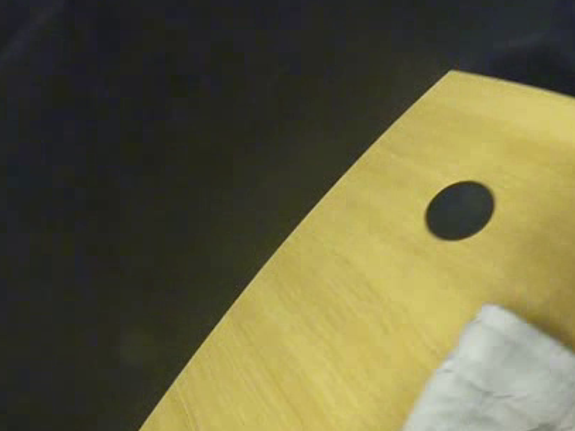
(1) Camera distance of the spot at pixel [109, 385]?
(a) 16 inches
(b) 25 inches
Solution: a
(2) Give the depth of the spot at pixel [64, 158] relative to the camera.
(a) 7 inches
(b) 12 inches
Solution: b
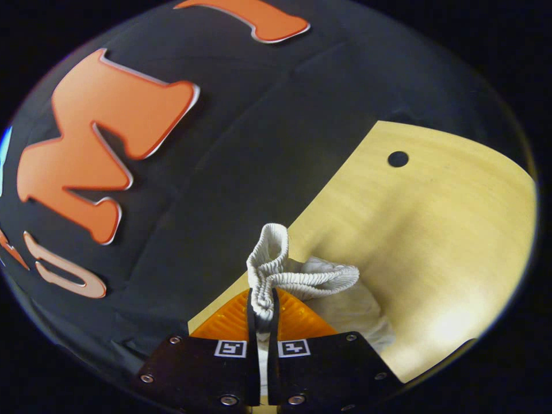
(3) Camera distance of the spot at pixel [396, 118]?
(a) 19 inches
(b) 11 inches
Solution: a
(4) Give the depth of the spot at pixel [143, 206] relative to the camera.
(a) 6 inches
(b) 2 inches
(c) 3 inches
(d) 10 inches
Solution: d
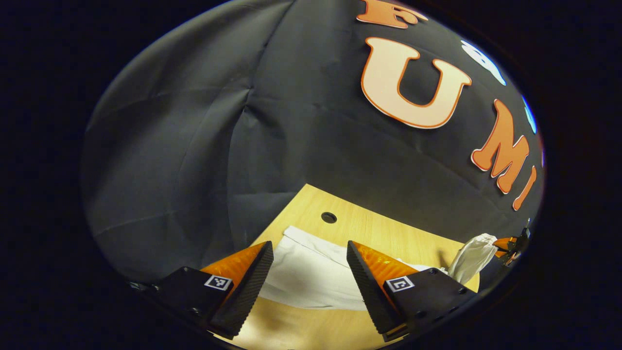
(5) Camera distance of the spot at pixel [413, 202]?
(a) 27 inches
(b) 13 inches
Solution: b
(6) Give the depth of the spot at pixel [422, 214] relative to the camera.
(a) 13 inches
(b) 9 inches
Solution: a
